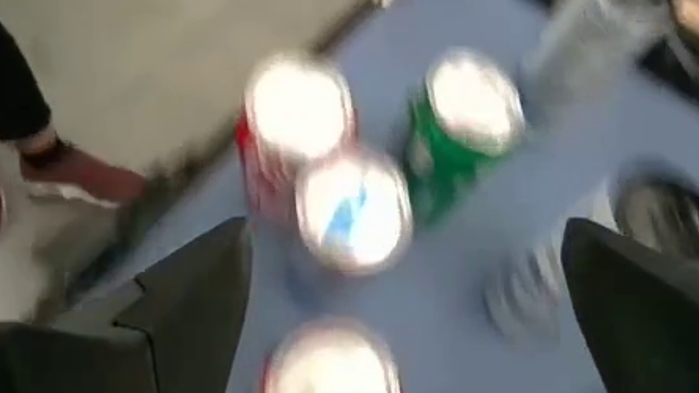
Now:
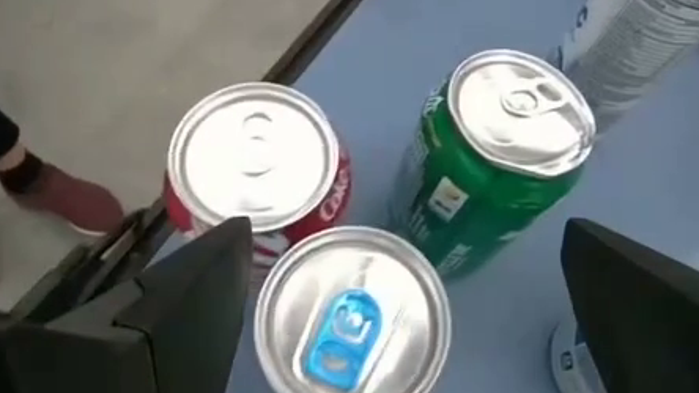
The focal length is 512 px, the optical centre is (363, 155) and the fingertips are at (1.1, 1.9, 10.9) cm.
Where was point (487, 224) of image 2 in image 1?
[446, 178]
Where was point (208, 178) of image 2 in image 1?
[269, 118]
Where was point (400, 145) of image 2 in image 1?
[391, 115]
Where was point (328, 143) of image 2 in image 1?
[345, 104]
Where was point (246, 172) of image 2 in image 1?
[292, 116]
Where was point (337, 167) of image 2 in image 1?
[351, 121]
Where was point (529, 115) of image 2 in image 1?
[478, 101]
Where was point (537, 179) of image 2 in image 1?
[479, 147]
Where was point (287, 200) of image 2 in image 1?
[317, 137]
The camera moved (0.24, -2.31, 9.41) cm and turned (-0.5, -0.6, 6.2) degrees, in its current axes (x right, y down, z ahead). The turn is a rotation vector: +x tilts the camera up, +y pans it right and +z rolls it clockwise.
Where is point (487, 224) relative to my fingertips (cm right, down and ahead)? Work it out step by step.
Same point in image 1: (446, 178)
Lens distortion: small
Without the rotation = (446, 178) rotated by (0.5, 0.6, -6.2) degrees = (453, 164)
Parallax in y = 164 − 224 = -60 px
Pixels from centre = 164 − 155 = 9 px
Depth = (focal length × move down − pixels from centre × move ahead) ÷ parallax = (512 × (-2.31) − 9 × 9.41) ÷ (-60) = (-1182.72 − 84.69) ÷ (-60) = -1267.41 ÷ (-60) = 21.1 cm
Right of the camera = (x − centre x) × depth ÷ focal length = (487 − 363) × 21.1 ÷ 512 = 5.1 cm
Down from the camera = (y − centre y) × depth ÷ focal length = (224 − 155) × 21.1 ÷ 512 = 2.8 cm
From the fingertips = (right, down, depth) − fingertips = (5.1, 2.8, 21.1) − (1.1, 1.9, 10.9) = (4.0, 0.9, 10.2) cm
Between the fingers? no
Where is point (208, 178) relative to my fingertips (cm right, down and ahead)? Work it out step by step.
Same point in image 1: (269, 118)
Lens distortion: small
Without the rotation = (269, 118) rotated by (0.5, 0.6, -6.2) degrees = (271, 124)
Parallax in x = 271 − 208 = 63 px
Pixels from centre = 271 − 363 = -92 px
Depth = (focal length × move right − pixels from centre × move ahead) ÷ parallax = (512 × 0.24 − (-92) × 9.41) ÷ 63 = (122.88 − (-865.72)) ÷ 63 = 988.6 ÷ 63 = 15.7 cm
Right of the camera = (x − centre x) × depth ÷ focal length = (208 − 363) × 15.7 ÷ 512 = -4.8 cm
Down from the camera = (y − centre y) × depth ÷ focal length = (178 − 155) × 15.7 ÷ 512 = 0.7 cm
From the fingertips = (right, down, depth) − fingertips = (-4.8, 0.7, 15.7) − (1.1, 1.9, 10.9) = (-5.9, -1.2, 4.8) cm
Between the fingers? no
